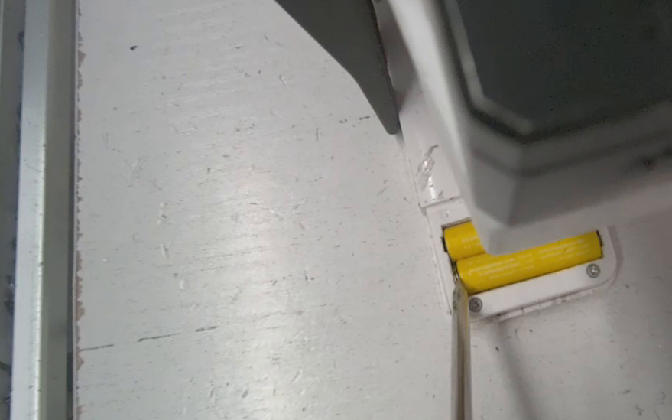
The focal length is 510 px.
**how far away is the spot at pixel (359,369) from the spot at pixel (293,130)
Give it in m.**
Roughly 0.081 m.

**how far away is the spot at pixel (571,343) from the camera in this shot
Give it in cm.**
Close to 14.9 cm.

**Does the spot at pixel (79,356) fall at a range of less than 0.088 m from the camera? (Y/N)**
N

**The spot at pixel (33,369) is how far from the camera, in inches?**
7.2 in or so.

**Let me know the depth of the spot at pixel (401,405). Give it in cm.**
About 15.6 cm from the camera.

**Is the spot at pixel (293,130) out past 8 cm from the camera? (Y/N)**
Y

